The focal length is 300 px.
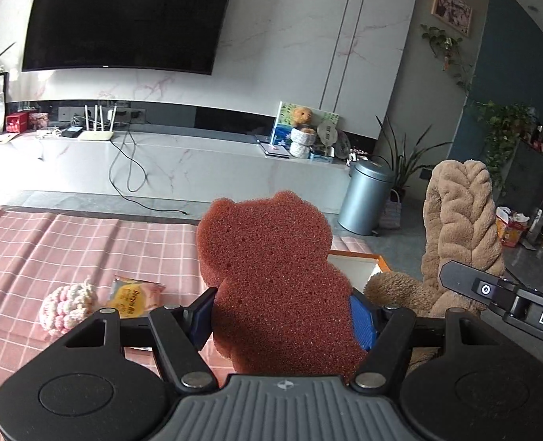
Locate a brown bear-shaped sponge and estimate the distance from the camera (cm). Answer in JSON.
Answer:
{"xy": [272, 276], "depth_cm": 13.1}

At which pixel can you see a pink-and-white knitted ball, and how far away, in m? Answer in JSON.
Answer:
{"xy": [67, 308], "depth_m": 0.304}

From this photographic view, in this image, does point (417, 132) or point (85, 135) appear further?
point (417, 132)

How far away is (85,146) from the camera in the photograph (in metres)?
1.284

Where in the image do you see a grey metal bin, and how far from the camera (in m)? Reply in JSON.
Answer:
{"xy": [367, 201], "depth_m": 1.578}

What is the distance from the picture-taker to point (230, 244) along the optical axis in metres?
0.138

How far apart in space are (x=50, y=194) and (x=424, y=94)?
254.8 cm

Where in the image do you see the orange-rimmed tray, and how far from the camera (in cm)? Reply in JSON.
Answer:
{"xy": [367, 262], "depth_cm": 45.2}

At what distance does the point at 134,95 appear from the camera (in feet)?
4.766

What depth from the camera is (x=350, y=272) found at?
0.458m

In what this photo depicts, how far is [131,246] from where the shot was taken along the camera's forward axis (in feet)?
1.692

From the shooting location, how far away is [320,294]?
0.126 m

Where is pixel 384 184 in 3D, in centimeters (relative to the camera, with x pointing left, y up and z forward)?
(-61.6, 19.9, 152.7)

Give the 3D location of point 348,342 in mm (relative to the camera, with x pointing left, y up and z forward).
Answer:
(-32, -51, 114)

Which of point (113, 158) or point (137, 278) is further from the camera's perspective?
point (113, 158)

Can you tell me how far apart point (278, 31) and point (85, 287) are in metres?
1.630

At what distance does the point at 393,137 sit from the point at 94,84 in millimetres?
1994

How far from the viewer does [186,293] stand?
1.465 feet

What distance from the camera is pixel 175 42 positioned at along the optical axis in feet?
4.168

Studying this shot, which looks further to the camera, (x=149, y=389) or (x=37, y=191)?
(x=37, y=191)

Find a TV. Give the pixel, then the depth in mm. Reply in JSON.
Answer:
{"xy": [125, 14], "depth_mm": 1117}

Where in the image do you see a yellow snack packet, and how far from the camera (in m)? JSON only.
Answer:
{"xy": [135, 296], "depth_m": 0.376}

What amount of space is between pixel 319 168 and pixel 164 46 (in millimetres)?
1105
